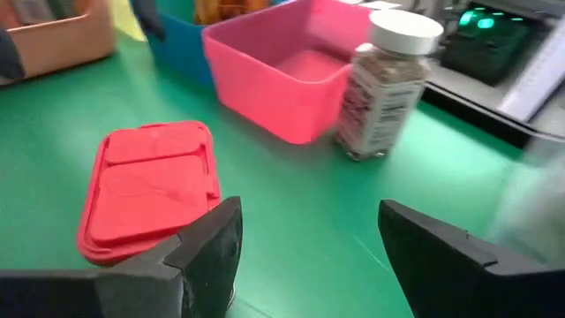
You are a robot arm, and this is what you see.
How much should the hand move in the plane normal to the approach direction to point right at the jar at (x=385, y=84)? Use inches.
right: 2.1 inches / up: 1.4 inches
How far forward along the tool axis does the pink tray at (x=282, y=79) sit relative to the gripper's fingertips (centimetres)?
11.8 centimetres
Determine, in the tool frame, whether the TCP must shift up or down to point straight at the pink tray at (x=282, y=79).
up
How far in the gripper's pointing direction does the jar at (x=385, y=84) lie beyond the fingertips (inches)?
4.0 inches
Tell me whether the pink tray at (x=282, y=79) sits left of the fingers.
yes
